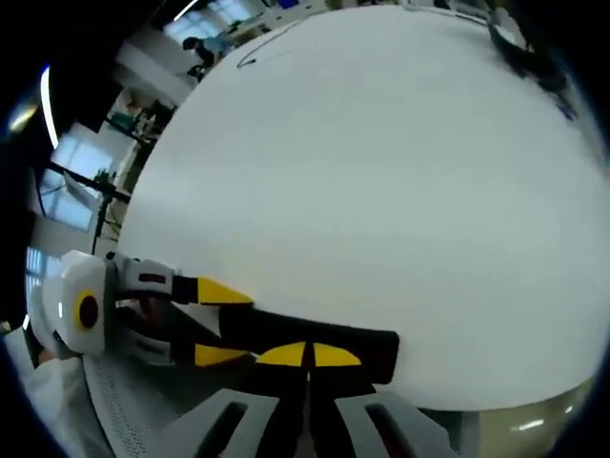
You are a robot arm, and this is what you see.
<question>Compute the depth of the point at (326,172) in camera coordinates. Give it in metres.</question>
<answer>0.150</answer>
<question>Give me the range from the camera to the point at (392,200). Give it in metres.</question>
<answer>0.122</answer>
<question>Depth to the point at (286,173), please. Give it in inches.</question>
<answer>6.6</answer>
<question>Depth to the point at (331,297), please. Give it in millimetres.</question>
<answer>119</answer>
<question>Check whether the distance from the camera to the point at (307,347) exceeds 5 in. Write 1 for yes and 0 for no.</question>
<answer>0</answer>
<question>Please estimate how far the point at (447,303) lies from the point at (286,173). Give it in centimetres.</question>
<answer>15.7</answer>
